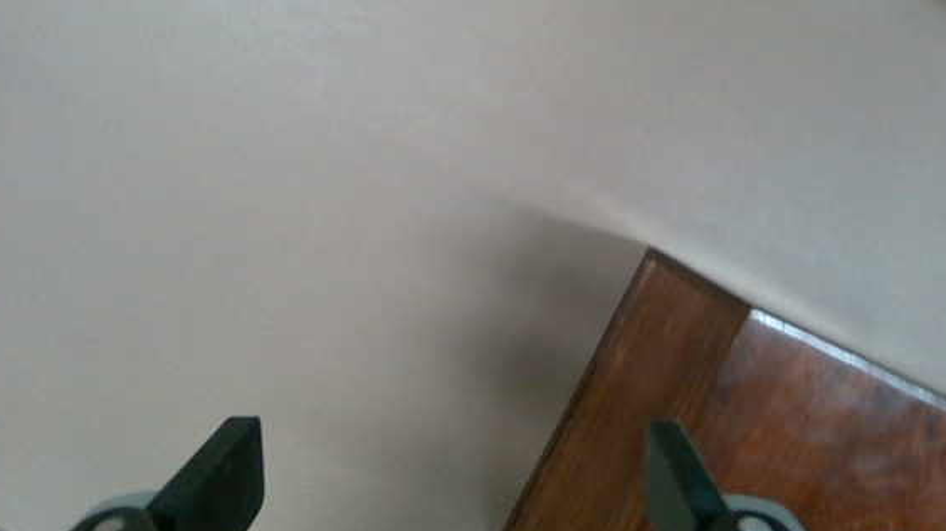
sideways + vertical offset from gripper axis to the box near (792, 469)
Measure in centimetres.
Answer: Move 20.5 centimetres to the right and 13.2 centimetres down.
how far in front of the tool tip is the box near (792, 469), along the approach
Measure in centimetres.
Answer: 24.9 centimetres in the pointing direction.
